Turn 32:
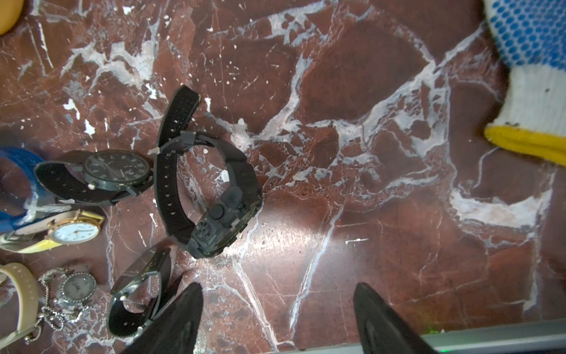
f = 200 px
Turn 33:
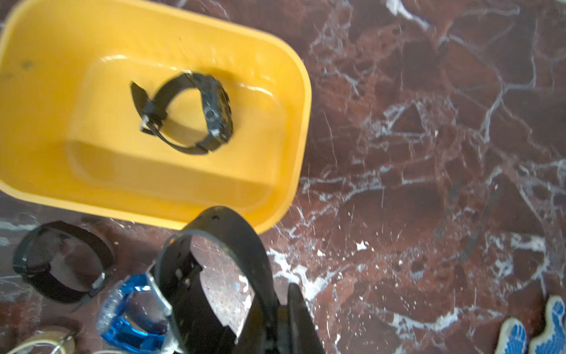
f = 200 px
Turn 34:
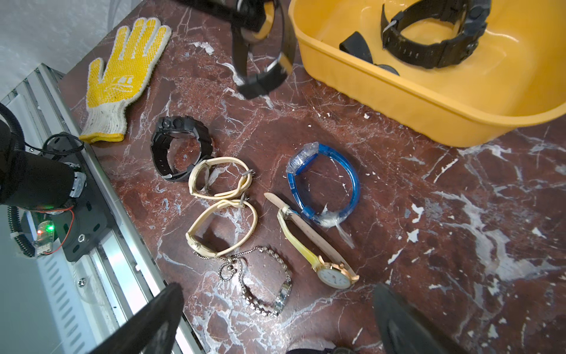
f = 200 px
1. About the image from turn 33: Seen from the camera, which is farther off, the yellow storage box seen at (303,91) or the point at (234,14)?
The point at (234,14) is deeper.
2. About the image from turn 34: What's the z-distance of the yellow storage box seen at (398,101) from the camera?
18.5 cm, roughly.
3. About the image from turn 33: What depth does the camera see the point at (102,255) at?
It's roughly 19.7 cm from the lens.
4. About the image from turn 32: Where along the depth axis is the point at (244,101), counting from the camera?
Close to 15.3 cm.
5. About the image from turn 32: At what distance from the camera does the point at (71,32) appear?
About 16.1 cm from the camera.
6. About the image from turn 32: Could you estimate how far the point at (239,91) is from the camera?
I'd say 15.2 cm.
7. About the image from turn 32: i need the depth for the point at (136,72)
It's roughly 15.9 cm from the lens.
